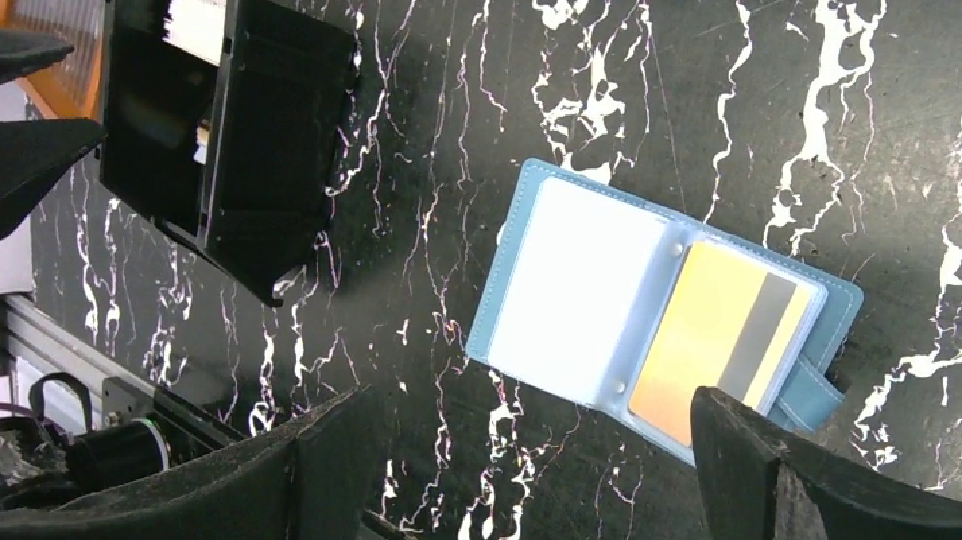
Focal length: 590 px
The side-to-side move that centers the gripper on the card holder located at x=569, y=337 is 0.011 m right.
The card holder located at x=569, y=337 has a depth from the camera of 0.274 m.
